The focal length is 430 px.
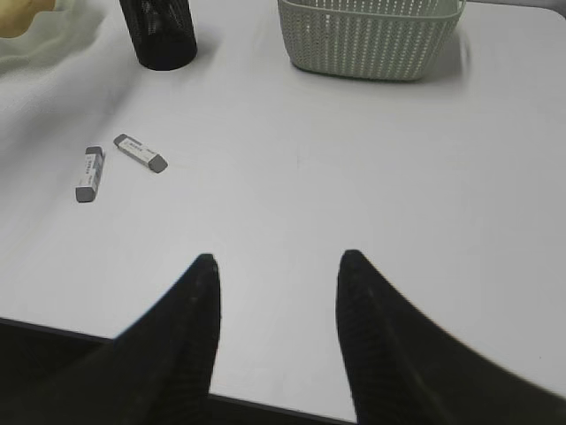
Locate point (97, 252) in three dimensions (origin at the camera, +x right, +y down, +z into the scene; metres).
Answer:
(-0.160, 0.048, 0.373)

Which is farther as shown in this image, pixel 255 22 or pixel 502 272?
pixel 255 22

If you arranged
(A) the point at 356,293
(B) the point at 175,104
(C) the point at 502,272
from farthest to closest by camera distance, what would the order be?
(B) the point at 175,104
(C) the point at 502,272
(A) the point at 356,293

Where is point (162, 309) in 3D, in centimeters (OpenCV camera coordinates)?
(-2.5, 2.3, 8.8)

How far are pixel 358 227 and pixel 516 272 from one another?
0.427 feet

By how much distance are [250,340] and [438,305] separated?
147 mm

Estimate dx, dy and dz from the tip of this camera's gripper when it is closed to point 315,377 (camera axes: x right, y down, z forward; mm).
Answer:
(23, 103, 188)

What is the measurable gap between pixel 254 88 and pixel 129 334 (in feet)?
1.47

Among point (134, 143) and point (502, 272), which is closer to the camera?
point (502, 272)

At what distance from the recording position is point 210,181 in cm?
41.9

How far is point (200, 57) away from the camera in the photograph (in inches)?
21.28

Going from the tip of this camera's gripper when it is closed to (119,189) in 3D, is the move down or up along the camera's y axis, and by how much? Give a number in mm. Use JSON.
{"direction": "up", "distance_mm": 32}

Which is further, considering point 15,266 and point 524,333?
point 15,266

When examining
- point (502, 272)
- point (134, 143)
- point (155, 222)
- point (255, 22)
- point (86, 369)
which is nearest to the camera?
point (86, 369)

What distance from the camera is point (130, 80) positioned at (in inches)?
20.22

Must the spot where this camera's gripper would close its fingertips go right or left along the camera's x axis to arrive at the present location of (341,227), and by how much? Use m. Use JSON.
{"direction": "right", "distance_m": 0.052}

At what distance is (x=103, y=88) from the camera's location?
0.51 m

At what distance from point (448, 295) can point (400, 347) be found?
29.5cm

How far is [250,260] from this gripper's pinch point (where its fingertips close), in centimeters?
24.8

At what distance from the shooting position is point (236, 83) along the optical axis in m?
0.51

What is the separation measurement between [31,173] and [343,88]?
339 mm

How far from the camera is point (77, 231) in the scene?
0.39 m

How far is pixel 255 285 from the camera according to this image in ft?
1.15

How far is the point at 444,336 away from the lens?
0.260 feet

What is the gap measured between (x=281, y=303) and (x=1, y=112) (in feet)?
1.27

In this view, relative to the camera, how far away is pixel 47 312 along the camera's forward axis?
0.34m

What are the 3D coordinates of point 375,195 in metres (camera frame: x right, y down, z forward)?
(0.085, -0.001, 0.405)
